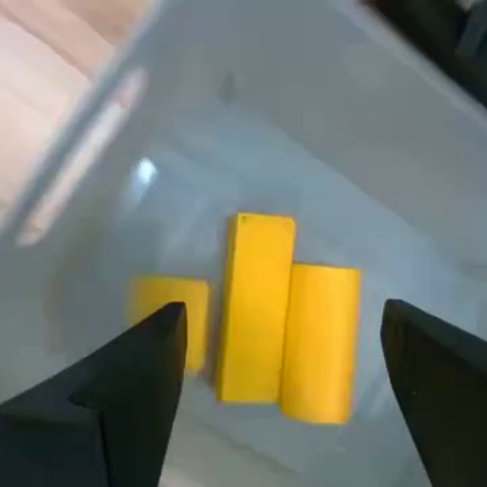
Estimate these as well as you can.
Report the distance the yellow wedge block at (158, 290) lies ahead of the fingertips along the gripper's heading. (Unit: m) 0.050 m.
Operator question: is the yellow wedge block at (158, 290) to the gripper's left in this view? Reply YES or NO. YES.
